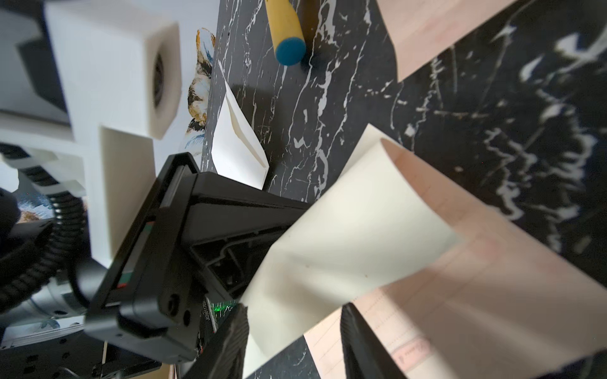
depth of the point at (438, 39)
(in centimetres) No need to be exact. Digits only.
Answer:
9
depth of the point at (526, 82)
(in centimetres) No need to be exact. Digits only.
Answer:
7
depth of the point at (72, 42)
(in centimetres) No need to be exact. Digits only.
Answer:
4
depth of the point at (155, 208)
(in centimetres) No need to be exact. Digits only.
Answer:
10
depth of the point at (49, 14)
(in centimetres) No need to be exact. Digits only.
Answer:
4
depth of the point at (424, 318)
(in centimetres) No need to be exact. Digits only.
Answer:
9
